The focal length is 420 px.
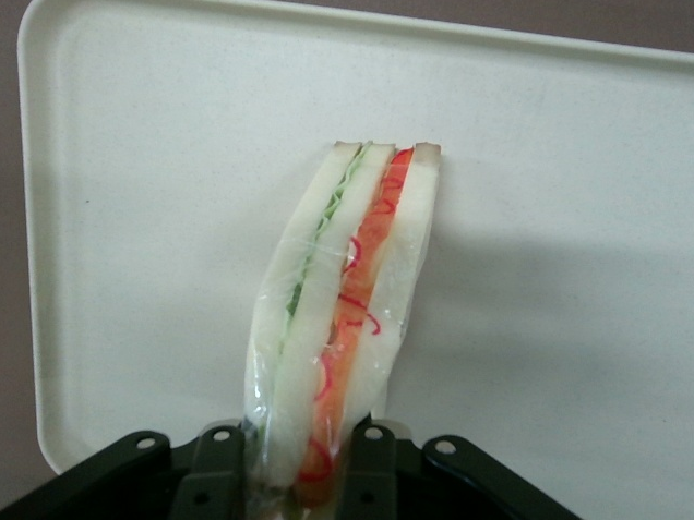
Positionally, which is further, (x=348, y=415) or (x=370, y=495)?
(x=348, y=415)

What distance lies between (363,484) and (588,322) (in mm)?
156

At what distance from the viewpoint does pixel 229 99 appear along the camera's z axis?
0.639 ft

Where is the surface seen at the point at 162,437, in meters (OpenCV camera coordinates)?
(-0.050, 0.048, 0.112)

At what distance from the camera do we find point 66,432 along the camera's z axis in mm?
245

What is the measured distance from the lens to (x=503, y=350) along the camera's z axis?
20.4 centimetres

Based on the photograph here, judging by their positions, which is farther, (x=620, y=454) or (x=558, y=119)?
(x=620, y=454)

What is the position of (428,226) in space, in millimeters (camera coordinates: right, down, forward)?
(31, -13, 163)

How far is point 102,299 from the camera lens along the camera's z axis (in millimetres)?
225

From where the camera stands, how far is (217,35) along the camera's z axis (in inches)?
7.44

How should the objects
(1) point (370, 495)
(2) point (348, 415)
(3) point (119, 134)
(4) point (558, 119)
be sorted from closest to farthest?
(1) point (370, 495) < (2) point (348, 415) < (4) point (558, 119) < (3) point (119, 134)

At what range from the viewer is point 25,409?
0.249m

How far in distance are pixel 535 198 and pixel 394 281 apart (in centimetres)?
8.9

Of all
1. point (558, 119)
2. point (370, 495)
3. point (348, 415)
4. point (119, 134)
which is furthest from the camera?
point (119, 134)

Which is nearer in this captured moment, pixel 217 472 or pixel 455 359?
pixel 217 472

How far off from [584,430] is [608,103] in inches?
6.14

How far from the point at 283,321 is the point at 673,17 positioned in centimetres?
19.4

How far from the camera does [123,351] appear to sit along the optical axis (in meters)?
0.230

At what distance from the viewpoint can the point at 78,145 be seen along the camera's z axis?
0.207 meters

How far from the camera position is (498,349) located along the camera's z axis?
204mm

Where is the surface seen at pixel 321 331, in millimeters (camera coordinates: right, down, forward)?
(-8, 22, 131)

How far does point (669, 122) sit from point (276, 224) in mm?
177

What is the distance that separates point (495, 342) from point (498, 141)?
0.094 meters
